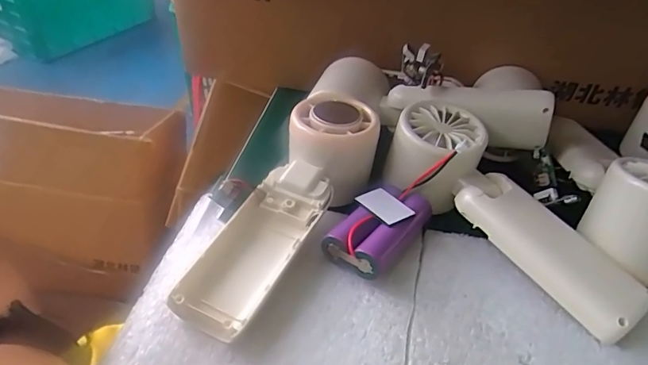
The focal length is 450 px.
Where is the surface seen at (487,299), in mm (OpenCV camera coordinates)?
(85, 61, 235)

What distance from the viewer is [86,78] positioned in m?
1.91

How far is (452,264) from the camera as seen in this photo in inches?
9.97

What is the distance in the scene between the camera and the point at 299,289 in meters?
0.24

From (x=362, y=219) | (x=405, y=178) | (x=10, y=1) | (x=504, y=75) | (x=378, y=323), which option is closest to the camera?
(x=378, y=323)

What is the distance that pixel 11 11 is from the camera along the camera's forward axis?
1.77 m

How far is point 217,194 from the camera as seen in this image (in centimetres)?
25.8

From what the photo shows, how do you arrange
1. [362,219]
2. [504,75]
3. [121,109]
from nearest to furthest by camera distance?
1. [362,219]
2. [504,75]
3. [121,109]

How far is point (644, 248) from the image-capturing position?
0.783 ft

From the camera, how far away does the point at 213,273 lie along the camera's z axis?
232 millimetres

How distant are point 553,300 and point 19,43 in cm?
216.7

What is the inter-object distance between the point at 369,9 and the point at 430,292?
29.8 centimetres

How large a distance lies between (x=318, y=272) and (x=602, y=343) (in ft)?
0.47

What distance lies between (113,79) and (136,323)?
1.99 meters

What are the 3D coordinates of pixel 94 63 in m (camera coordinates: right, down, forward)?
(-0.988, -0.514, 1.938)

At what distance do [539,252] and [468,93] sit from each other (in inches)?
4.35

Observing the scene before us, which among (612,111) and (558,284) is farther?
(612,111)

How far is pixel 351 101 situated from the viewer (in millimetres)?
295

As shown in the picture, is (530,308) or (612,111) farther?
(612,111)

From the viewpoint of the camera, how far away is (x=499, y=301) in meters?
0.23

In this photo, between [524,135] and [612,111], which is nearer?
[524,135]

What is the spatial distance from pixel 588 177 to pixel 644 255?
0.210 ft

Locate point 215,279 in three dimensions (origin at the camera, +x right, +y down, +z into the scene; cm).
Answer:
(-5.5, 5.0, 23.0)
